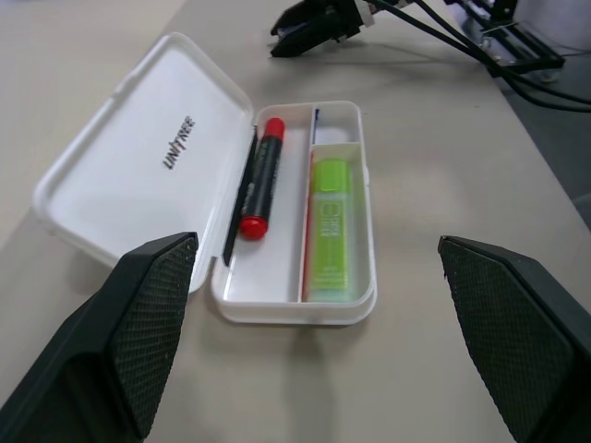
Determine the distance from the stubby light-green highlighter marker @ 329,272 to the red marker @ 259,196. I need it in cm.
7.0 centimeters
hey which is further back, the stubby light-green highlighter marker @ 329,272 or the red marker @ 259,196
the red marker
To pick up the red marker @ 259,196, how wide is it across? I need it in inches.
0.6 inches
